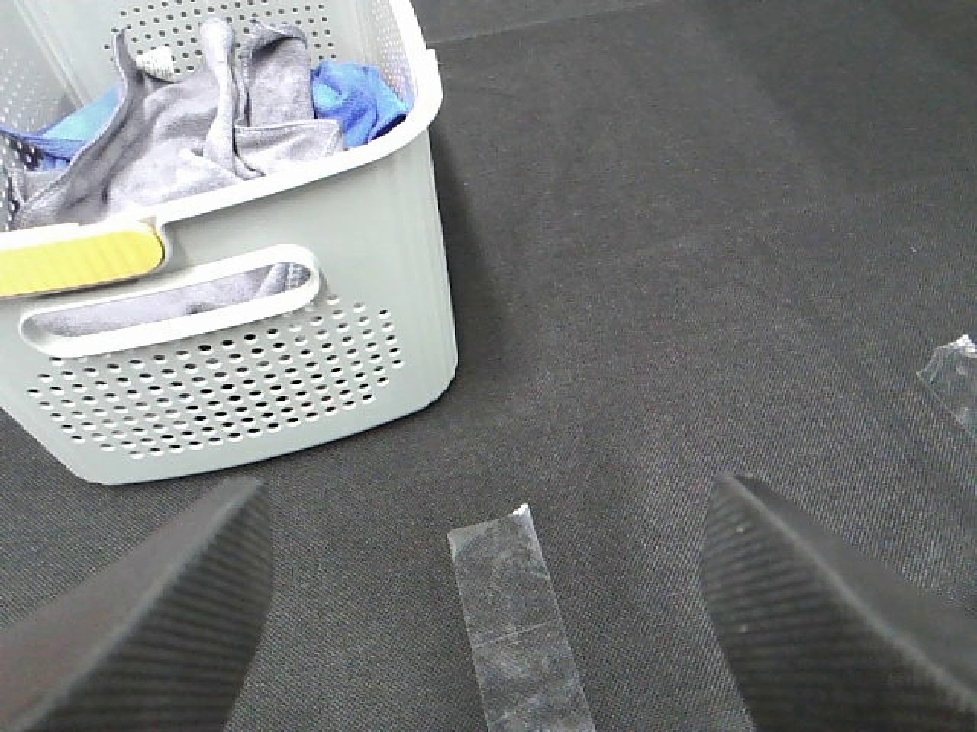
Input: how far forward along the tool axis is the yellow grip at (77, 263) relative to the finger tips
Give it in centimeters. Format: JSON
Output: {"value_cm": 16.9}
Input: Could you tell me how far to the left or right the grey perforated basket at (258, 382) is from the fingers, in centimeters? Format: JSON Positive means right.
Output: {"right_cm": -10.6}
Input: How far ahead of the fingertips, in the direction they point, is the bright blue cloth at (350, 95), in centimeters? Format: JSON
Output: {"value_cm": 42.0}
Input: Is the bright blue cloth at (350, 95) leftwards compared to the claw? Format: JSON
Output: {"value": true}
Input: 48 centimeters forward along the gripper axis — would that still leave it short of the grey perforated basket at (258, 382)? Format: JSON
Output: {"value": false}
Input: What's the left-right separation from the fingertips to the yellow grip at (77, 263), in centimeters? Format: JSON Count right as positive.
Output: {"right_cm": -14.7}
